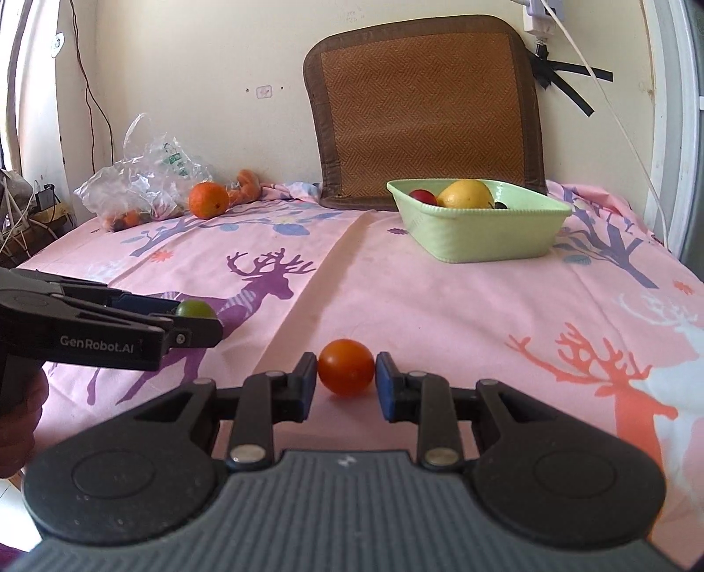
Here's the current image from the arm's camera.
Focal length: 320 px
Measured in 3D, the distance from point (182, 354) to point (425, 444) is 7.2 inches.
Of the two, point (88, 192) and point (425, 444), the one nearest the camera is point (425, 444).
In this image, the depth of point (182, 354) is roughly 7.7 inches.
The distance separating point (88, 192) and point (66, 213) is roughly 13.2 inches.
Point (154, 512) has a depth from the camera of 1.4 inches.
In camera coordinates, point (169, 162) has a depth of 21.8 inches.
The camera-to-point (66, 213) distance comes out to 25.5 inches.
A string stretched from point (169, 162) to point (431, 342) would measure 23.8 inches.
